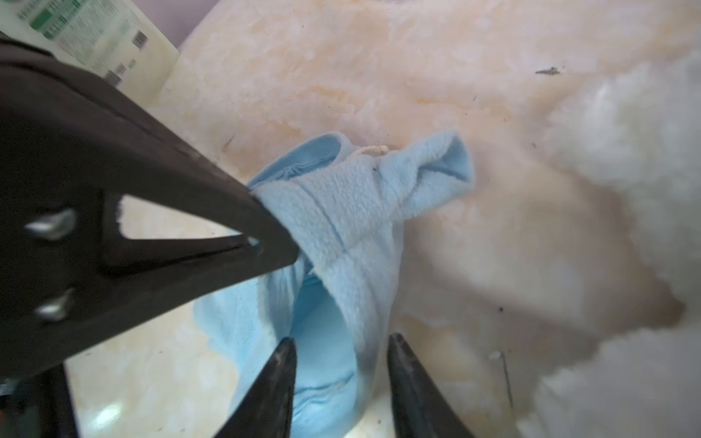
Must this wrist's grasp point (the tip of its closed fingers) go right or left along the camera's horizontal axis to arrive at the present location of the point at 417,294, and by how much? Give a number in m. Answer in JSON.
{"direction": "right", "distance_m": 0.048}

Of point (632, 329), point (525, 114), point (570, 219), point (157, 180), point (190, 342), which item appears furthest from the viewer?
point (190, 342)

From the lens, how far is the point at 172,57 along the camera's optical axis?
40.6 centimetres

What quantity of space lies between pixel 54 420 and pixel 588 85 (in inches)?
18.75

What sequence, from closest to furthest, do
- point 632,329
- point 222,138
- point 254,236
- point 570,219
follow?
point 254,236 → point 632,329 → point 570,219 → point 222,138

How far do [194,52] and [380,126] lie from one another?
0.38 metres

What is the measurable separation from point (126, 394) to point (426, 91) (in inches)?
13.09

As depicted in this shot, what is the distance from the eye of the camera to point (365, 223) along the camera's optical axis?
93 mm

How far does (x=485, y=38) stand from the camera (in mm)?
204

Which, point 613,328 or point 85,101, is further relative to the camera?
point 613,328

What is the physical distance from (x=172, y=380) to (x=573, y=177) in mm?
300

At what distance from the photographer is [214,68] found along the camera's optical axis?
0.35 metres

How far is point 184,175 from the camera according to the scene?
0.06 m

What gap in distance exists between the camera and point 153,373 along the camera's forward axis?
193mm

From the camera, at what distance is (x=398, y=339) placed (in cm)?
8.7

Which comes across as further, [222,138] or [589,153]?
[222,138]

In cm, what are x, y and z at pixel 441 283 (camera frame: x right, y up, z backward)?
(6.0, -4.2, -14.6)

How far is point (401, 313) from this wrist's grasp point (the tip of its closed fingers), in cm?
6.6

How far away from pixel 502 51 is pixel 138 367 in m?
0.38

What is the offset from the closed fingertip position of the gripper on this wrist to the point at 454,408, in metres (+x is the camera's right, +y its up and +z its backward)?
(0.058, -0.044, -0.029)

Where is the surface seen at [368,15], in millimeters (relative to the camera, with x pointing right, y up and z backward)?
(32, 200, -273)

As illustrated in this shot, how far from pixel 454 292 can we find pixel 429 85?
156 mm

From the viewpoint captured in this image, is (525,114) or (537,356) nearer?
(537,356)

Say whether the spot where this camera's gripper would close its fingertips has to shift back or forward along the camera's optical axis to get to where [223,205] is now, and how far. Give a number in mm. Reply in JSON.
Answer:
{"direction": "back", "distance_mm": 21}

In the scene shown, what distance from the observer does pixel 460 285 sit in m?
0.14

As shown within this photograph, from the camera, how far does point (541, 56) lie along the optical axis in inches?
7.08

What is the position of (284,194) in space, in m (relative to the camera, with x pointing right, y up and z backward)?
(-0.019, 0.004, -0.084)
